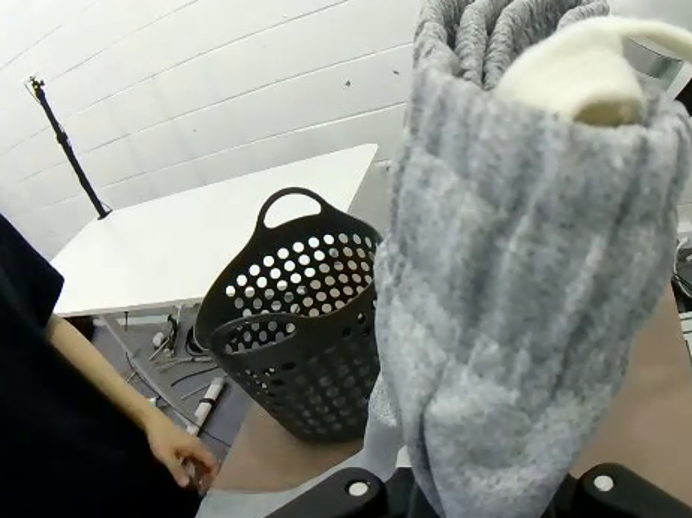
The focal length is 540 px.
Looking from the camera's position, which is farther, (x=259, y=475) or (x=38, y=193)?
(x=38, y=193)

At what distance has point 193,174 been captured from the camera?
82.79 inches

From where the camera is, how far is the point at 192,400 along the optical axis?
209.6 centimetres

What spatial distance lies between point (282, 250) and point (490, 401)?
2.158ft

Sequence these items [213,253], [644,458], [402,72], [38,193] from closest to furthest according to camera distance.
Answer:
[644,458], [213,253], [402,72], [38,193]

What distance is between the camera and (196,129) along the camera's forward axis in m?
1.968

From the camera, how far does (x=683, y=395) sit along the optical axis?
499 millimetres

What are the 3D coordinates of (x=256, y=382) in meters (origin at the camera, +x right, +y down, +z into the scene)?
(-0.095, 0.130, 0.557)

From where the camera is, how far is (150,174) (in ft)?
7.116

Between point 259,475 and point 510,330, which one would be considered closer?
point 510,330

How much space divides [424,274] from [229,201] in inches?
55.39

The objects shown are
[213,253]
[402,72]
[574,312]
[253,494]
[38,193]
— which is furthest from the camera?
[38,193]

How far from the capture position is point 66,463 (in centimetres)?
54.9

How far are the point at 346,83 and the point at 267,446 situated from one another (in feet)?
4.311

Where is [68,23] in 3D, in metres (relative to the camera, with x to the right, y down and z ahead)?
(-1.135, -0.924, 1.838)

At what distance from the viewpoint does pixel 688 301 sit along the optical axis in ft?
5.034

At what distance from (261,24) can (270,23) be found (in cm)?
3.5

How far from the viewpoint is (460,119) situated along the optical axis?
2.58 inches

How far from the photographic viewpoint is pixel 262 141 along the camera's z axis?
1.919m

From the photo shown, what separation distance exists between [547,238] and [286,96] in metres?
1.823

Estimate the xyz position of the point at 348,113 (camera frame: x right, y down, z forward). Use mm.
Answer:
(4, -485, 1761)

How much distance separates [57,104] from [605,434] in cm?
238.4

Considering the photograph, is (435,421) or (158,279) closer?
(435,421)
